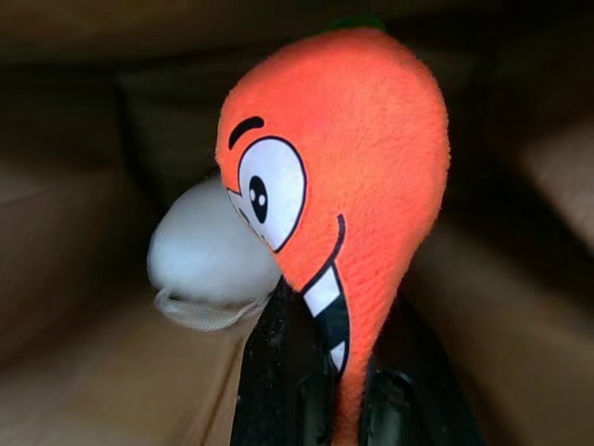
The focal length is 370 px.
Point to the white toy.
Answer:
(208,251)

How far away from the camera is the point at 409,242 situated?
0.06 m

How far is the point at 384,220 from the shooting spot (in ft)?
0.20

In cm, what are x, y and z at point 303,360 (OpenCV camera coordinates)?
(0.2, 2.4, 6.3)

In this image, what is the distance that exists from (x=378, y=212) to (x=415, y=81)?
23 millimetres

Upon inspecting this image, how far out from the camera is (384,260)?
2.46 inches

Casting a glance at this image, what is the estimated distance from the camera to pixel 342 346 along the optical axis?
6.5 centimetres

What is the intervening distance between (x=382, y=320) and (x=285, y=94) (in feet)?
0.15

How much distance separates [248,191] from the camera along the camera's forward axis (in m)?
0.08

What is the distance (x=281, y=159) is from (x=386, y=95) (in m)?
0.02

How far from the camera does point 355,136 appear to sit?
0.203ft

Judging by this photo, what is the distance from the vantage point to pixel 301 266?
0.232ft

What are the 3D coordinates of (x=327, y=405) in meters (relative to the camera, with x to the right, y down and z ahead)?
(0.006, 0.031, 0.063)

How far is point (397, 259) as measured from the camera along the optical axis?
6.3 centimetres

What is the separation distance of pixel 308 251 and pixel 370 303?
1.4 centimetres

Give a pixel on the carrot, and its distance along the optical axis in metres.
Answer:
(342,158), 0.063 metres
